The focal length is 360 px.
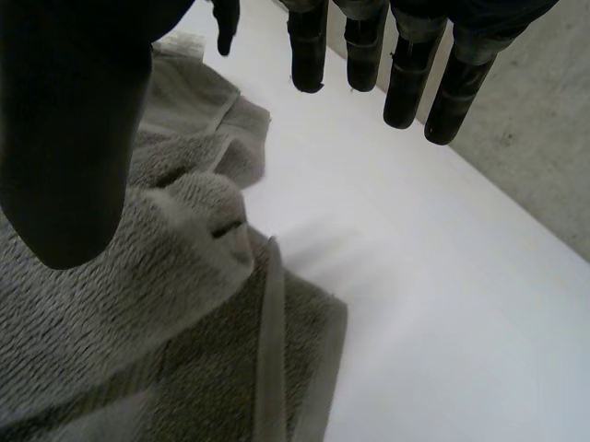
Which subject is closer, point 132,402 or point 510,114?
point 132,402

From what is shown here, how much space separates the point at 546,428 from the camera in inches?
11.81

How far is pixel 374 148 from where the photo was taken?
1.750 feet

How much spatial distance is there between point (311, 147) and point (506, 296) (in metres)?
0.286

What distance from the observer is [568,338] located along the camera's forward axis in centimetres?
40.9

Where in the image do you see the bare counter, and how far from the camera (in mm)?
(442,305), 346 mm

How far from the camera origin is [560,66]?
0.553 m

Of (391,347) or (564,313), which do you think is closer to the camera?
(391,347)

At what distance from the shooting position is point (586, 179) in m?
0.567

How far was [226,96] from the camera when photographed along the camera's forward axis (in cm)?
40.1

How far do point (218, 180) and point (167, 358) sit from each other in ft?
0.327

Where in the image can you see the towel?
(139, 305)

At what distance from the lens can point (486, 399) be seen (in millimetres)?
292

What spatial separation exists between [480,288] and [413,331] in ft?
0.455

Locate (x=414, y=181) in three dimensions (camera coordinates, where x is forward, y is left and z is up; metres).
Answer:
(0.509, -0.172, 0.051)

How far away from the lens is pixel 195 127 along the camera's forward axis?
0.348m

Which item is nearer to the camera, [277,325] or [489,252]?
[277,325]

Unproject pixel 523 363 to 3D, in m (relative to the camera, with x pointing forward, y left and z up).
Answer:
(0.344, -0.222, -0.139)

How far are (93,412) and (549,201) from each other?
0.699 metres
